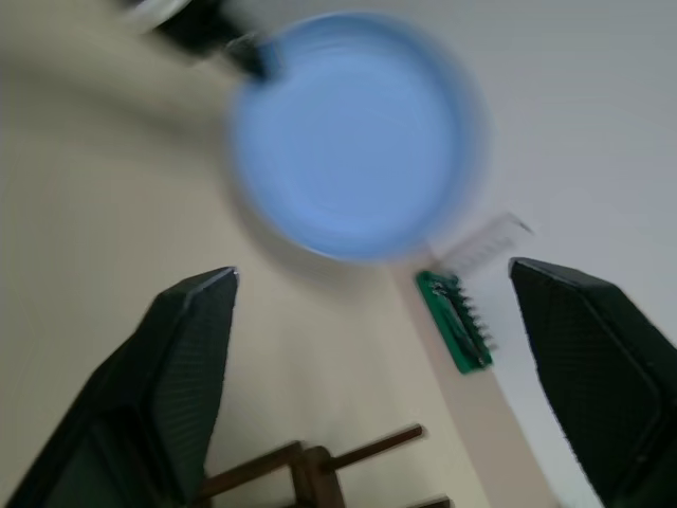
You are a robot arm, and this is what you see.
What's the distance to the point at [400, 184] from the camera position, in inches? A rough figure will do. 13 inches
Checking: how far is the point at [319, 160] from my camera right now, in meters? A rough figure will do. 0.33 meters
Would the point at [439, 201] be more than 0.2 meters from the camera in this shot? yes
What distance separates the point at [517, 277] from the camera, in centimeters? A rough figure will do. 10 centimeters
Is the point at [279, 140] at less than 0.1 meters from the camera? no
